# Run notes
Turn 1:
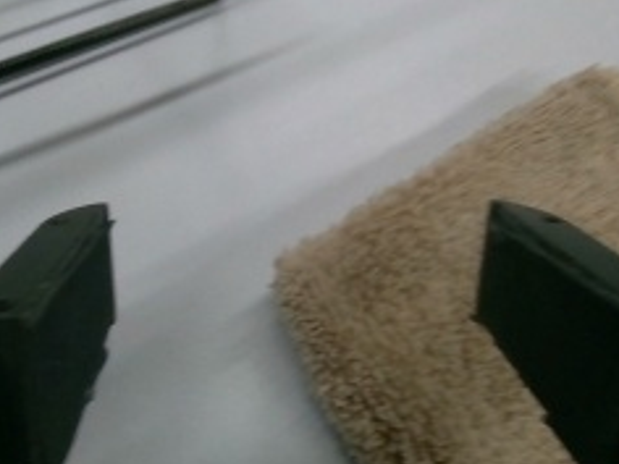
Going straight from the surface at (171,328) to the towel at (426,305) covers 2 inches.
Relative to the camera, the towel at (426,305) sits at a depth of 5 inches.
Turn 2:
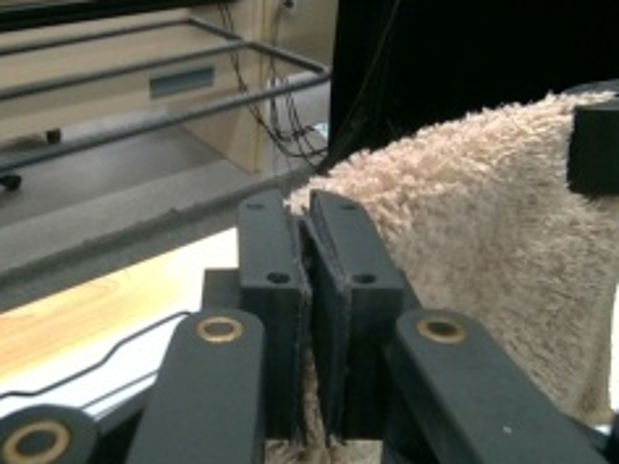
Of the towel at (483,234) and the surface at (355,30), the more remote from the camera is the surface at (355,30).
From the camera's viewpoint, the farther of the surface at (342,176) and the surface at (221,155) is the surface at (221,155).
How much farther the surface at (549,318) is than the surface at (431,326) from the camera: 4 inches.
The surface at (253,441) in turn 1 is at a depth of 5 inches.
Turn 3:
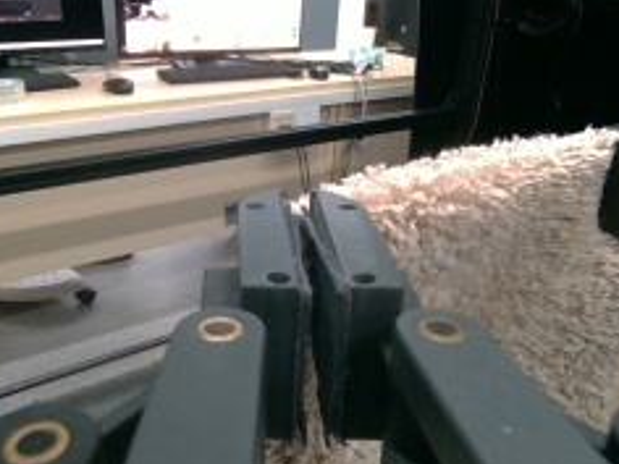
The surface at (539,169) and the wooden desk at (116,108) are 50 inches apart.
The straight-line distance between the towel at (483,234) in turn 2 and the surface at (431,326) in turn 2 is 4 inches.
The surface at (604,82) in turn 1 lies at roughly 6 inches from the camera.
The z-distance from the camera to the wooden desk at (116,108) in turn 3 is 51 inches.
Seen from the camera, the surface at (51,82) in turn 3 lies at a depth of 55 inches.
